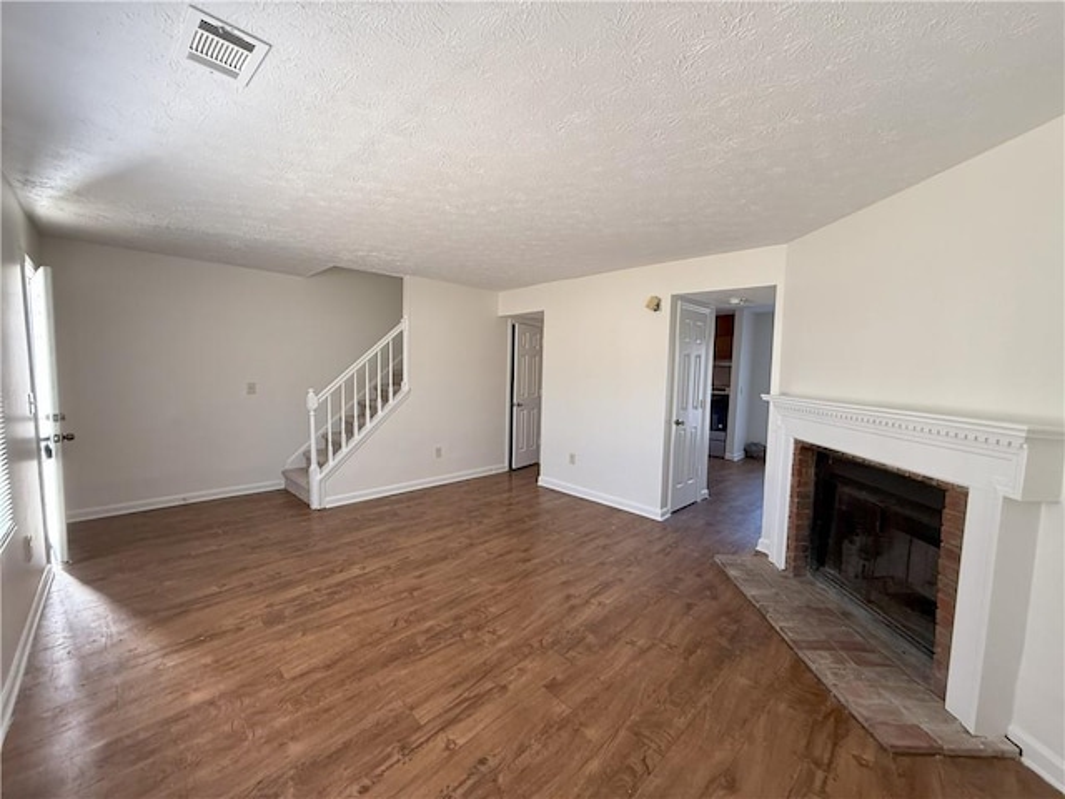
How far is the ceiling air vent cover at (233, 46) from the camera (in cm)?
132.3
